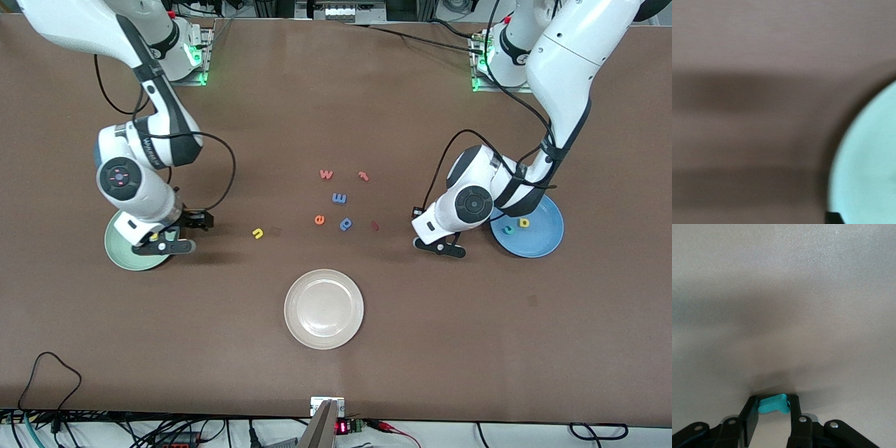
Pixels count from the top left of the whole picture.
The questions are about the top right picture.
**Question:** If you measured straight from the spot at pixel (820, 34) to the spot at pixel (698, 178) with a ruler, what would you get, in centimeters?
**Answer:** 14.6 cm

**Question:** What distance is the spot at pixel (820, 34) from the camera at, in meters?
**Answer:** 0.227 m

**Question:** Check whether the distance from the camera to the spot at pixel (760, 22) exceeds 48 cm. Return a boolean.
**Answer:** false

